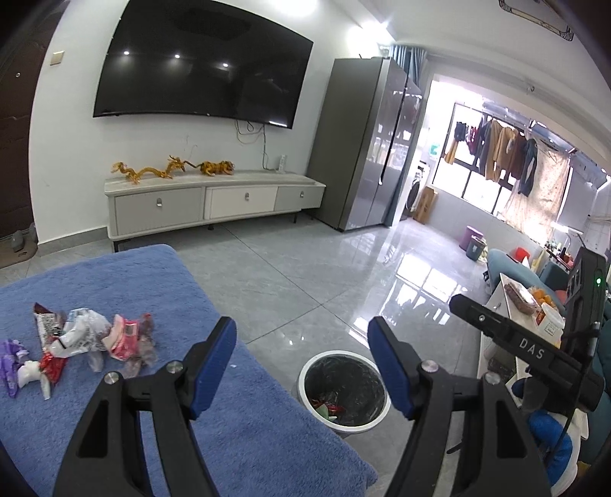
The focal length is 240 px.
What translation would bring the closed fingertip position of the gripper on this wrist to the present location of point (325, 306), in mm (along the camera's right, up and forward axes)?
(126, -225, 1100)

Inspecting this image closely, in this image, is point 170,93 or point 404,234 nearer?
point 170,93

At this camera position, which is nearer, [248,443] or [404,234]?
[248,443]

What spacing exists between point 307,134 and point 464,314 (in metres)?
2.298

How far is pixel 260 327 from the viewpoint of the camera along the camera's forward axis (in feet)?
3.253

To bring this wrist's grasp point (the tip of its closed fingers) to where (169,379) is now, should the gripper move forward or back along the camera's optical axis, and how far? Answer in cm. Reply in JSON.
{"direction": "back", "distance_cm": 6.7}

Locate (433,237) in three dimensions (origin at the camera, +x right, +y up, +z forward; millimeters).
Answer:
(1999, 300, 3168)

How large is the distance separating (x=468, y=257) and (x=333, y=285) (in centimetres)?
264.6

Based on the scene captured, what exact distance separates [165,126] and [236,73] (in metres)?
0.616

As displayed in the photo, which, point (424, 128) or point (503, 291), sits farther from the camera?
point (424, 128)

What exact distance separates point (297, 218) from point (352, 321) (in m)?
1.380

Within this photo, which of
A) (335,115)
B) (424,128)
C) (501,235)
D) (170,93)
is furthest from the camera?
(501,235)

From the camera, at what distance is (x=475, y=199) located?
313.8 cm

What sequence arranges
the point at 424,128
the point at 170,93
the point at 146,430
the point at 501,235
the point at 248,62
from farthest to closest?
the point at 501,235, the point at 424,128, the point at 248,62, the point at 170,93, the point at 146,430

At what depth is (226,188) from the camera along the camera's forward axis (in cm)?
146.4

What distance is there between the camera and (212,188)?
1.385 m

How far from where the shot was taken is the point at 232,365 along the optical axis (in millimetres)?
303

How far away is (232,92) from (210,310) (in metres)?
1.582

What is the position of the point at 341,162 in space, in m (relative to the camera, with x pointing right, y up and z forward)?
(0.367, 0.882, 2.025)

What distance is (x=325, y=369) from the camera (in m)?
0.627

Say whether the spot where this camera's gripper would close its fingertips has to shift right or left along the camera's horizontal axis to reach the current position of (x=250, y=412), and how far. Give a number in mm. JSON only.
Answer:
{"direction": "left", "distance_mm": 65}

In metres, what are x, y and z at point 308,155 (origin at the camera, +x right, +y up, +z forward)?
(0.062, 1.039, 2.238)

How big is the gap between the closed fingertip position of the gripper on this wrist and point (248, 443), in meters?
0.209

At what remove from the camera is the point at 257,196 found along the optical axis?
5.553ft

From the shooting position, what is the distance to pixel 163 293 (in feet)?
1.262

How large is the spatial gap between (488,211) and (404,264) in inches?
102.59

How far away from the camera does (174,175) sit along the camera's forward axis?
1294 mm
